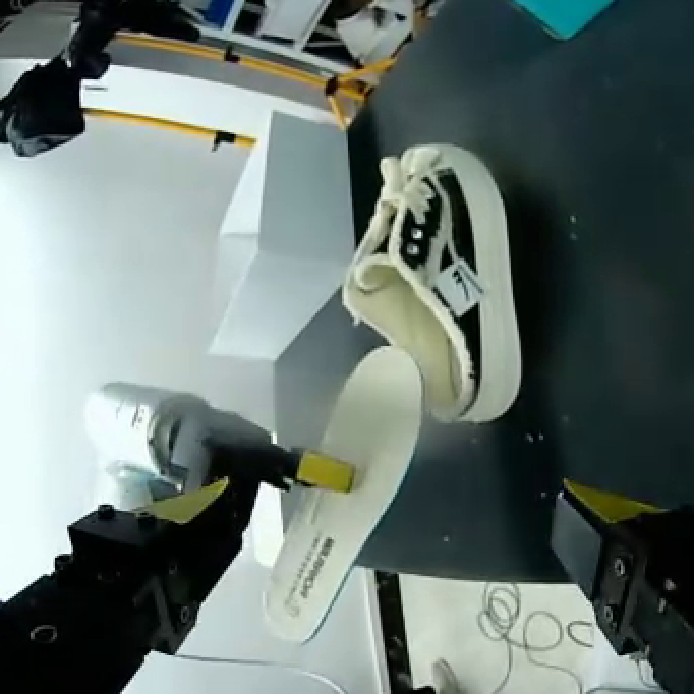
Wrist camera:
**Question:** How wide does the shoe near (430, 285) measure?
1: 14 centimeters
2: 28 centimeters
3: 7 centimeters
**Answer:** 1

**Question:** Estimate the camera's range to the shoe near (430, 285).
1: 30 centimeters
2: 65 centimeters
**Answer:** 1

